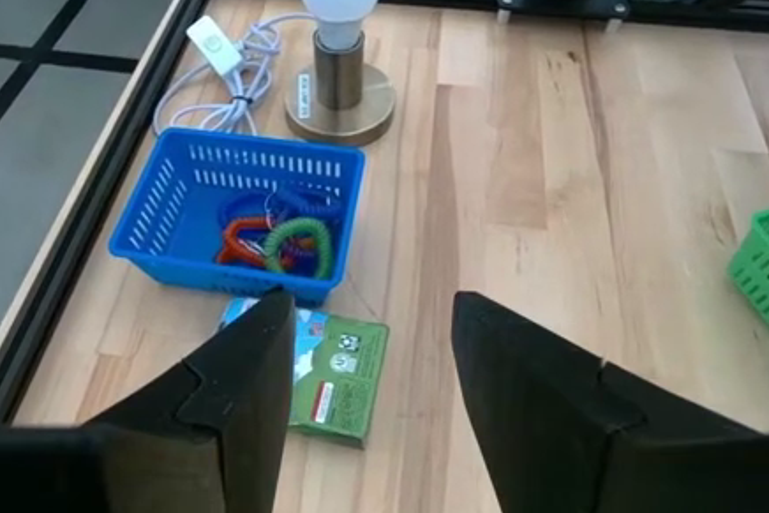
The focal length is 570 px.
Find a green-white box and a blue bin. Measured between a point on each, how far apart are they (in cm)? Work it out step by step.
Green-white box: pixel (343, 376), depth ~ 34.4 cm
Blue bin: pixel (237, 214), depth ~ 43.9 cm
Difference across the image ~ 12.6 cm
Depth difference = 43.9 - 34.4 = 9.5 cm
Straight-line distance = sqrt(difference across the image**2 + depth difference**2) = sqrt(12.6**2 + 9.5**2) = 15.8 cm
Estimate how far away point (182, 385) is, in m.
0.069
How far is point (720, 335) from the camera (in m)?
0.378
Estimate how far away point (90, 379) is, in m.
0.376
